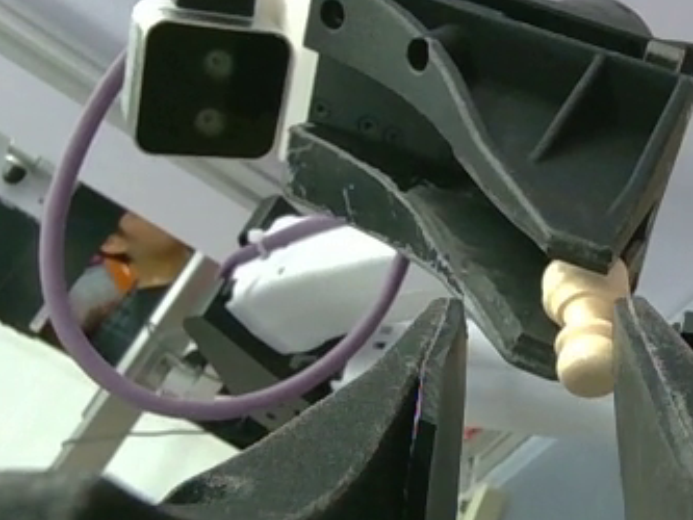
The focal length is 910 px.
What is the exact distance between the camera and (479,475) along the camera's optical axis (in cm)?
97.4

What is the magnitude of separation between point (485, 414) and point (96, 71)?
1.551ft

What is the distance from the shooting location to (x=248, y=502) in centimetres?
7.1

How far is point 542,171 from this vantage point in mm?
177

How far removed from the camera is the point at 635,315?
12.6 cm

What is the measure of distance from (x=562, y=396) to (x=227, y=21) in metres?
0.279

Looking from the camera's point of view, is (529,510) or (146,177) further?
(146,177)

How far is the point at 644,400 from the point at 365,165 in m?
0.147

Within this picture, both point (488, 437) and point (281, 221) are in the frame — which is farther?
point (488, 437)

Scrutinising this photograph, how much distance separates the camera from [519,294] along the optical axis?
0.561 ft

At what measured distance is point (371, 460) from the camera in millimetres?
82

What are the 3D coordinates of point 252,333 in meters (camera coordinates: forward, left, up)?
(0.514, 0.047, -0.039)

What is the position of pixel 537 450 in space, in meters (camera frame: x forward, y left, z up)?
(0.884, -0.190, -0.189)

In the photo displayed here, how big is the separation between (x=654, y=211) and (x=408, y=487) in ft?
0.384

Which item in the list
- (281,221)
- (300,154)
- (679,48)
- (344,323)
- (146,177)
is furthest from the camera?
(146,177)

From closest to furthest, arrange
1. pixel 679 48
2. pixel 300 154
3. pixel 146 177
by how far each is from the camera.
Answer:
pixel 679 48 < pixel 300 154 < pixel 146 177

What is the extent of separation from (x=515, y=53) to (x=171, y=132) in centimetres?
10.6

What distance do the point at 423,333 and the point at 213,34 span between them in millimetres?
166

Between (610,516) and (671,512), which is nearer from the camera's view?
(671,512)

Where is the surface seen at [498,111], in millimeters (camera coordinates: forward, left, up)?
(201, -34, 34)

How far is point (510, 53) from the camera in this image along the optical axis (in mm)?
218

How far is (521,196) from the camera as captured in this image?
0.548 ft

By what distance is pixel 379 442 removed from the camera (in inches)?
3.42
